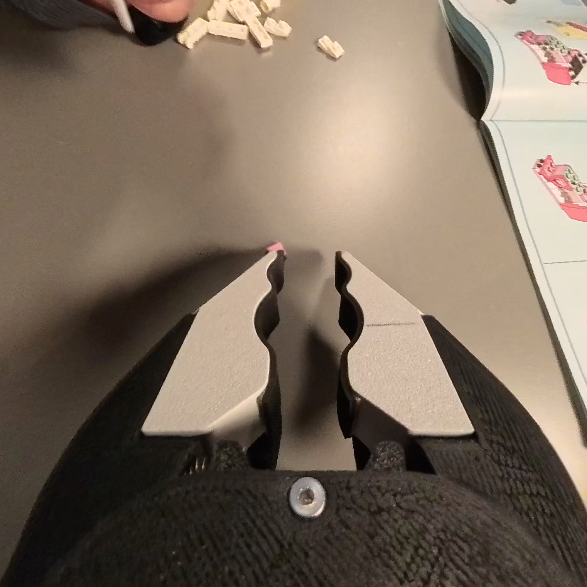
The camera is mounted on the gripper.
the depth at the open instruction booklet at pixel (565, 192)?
The depth of the open instruction booklet at pixel (565, 192) is 17.9 cm.

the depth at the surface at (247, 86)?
The depth of the surface at (247, 86) is 19.1 cm.

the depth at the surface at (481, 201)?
The depth of the surface at (481, 201) is 17.6 cm.

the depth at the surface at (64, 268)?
The depth of the surface at (64, 268) is 15.4 cm.

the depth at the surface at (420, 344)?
The depth of the surface at (420, 344) is 8.3 cm.

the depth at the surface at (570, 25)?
The depth of the surface at (570, 25) is 20.0 cm.

